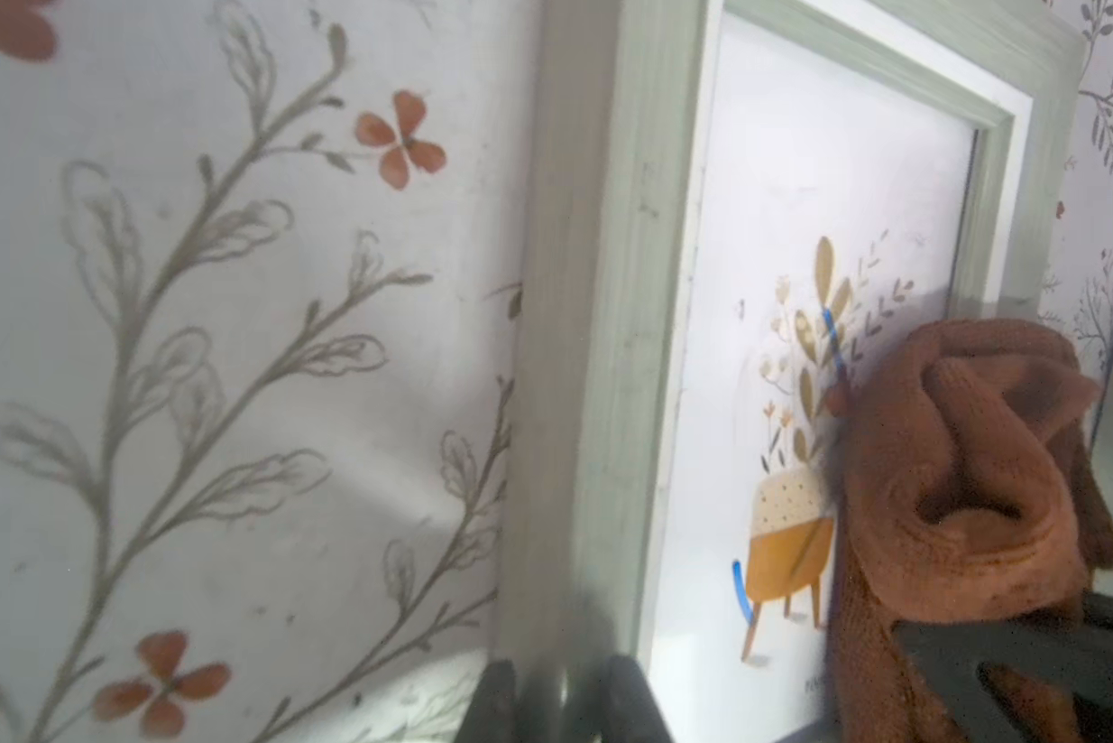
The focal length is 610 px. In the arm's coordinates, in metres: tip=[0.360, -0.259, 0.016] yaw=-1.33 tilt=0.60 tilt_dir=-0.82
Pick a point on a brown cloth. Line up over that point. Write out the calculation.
Brown cloth: at (968, 485)
Going straight down, the gripper lands at: (531, 634)
Error right in the image ≈ 0.089 m
Error up in the image ≈ 0.017 m
Image right, in the arm's axes = (cos(yaw), sin(yaw)) = (cos(-1.33), sin(-1.33)) = (0.238, -0.971)
Image up, in the arm's axes = (-sin(yaw), cos(yaw)) = (0.971, 0.238)
Move = error right × image right + error up × image up = 0.089 × (0.238, -0.971) + 0.017 × (0.971, 0.238) = (0.038, -0.082) m
New position = tip + move = (0.360, -0.259) + (0.038, -0.082) = (0.398, -0.341) m
Length of the move = √(0.038² + (-0.082)²) = 0.090 m
Already lined up (within 0.02 m)? 0.090 ≥ 0.02, so no
